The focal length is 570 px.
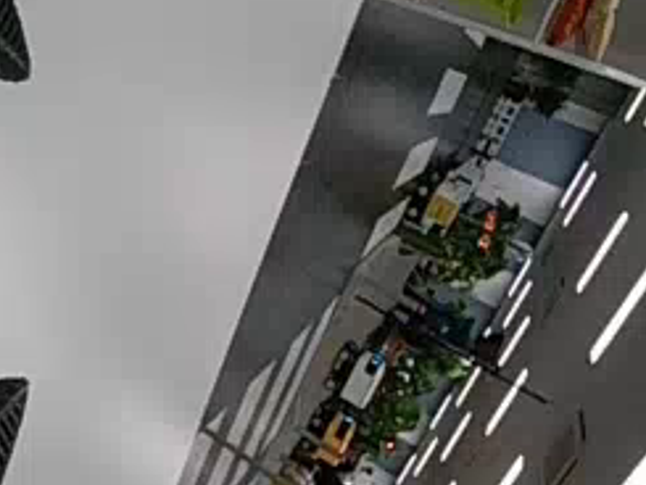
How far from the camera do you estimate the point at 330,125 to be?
3.493 metres

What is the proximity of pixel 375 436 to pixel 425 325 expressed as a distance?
1.791 metres

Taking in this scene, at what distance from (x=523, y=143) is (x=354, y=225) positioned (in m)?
6.137

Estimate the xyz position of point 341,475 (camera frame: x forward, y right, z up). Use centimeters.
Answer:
(846.6, 24.6, -340.4)

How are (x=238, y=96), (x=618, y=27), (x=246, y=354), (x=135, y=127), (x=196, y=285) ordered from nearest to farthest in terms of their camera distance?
(x=135, y=127) → (x=238, y=96) → (x=196, y=285) → (x=618, y=27) → (x=246, y=354)

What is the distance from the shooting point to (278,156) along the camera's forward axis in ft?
1.693

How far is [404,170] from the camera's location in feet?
21.431

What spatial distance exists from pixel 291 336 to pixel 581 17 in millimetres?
4203

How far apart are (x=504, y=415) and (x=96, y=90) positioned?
806.0cm

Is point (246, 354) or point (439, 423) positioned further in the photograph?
point (439, 423)

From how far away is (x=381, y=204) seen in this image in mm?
6203

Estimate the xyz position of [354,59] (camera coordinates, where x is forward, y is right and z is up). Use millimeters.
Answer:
(3323, 176, 1063)

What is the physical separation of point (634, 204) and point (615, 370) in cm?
293.2

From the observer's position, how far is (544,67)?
11.397 meters

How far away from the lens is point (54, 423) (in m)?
0.374

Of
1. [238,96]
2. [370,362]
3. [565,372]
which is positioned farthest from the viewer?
[370,362]

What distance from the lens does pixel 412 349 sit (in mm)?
8672

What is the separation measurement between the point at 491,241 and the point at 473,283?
2.281ft

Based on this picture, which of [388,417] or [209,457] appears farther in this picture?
[388,417]

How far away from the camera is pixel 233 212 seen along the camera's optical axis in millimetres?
485

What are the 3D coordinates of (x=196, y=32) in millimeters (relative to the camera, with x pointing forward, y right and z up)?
(313, -72, 118)

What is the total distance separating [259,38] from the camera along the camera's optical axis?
0.384 m

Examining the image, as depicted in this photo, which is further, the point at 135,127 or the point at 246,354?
the point at 246,354
